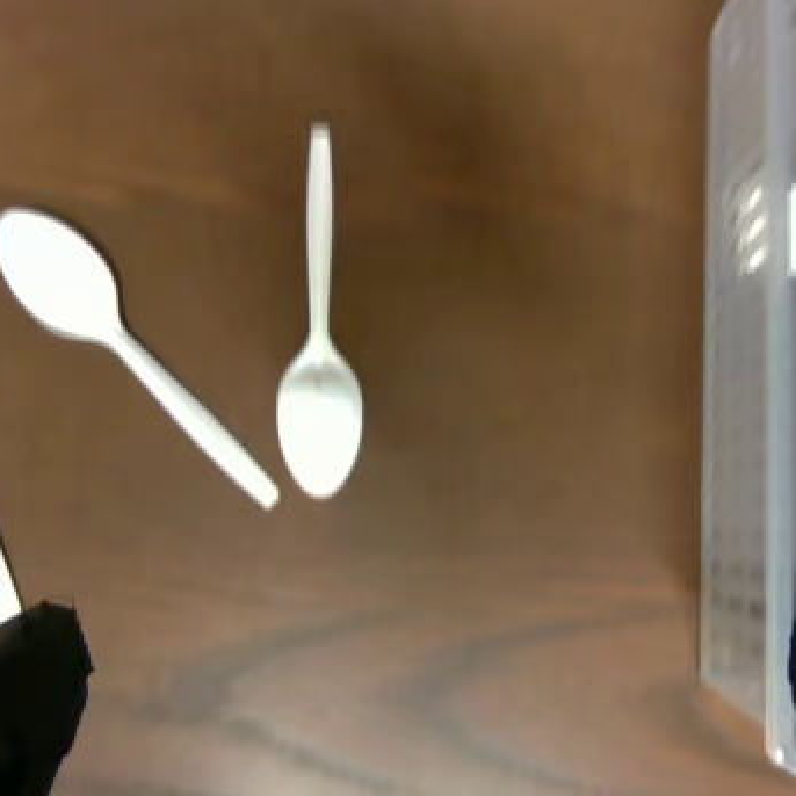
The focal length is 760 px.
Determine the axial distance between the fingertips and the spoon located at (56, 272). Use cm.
25.0
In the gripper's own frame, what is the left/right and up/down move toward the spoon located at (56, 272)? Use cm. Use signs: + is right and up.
-16.6, -3.2
